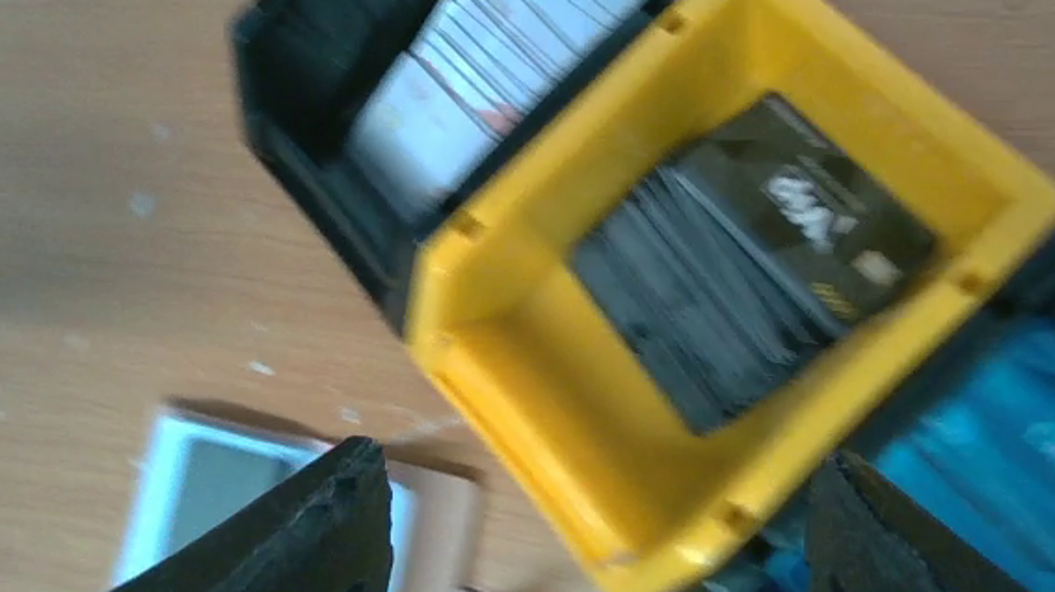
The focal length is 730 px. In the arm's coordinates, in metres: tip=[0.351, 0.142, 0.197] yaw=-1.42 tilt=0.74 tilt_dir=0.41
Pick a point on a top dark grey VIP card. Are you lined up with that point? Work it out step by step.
Top dark grey VIP card: pixel (821, 224)
Where the gripper would land if lowered straight down: (721, 422)
Offset right in the image ≈ 0.038 m
Offset up in the image ≈ 0.067 m
Image right, in the arm's axes = (cos(yaw), sin(yaw)) = (cos(-1.42), sin(-1.42)) = (0.150, -0.989)
Image up, in the arm's axes = (-sin(yaw), cos(yaw)) = (0.989, 0.150)
Move = offset right × image right + offset up × image up = 0.038 × (0.150, -0.989) + 0.067 × (0.989, 0.150) = (0.072, -0.028) m
Goal = tip + move = (0.351, 0.142) + (0.072, -0.028) = (0.423, 0.114) m
Length of the move = √(0.072² + (-0.028)²) = 0.077 m
Lined up (within 0.02 m)? 0.077 ≥ 0.02, so no
